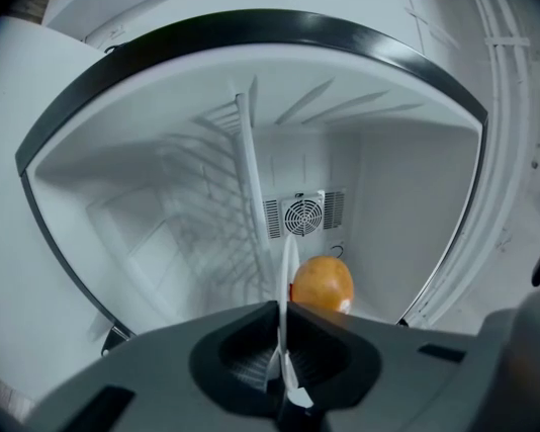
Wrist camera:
Using depth, how far is point 208,103 from point 358,285 in m? Answer: 0.416
What's the range from the camera to point 406,301 in m? Answer: 0.185
What distance separates point 406,214 from the camera in m? Answer: 0.186
Depth-wise, point 358,285 or point 180,147: which comes first? Answer: point 180,147
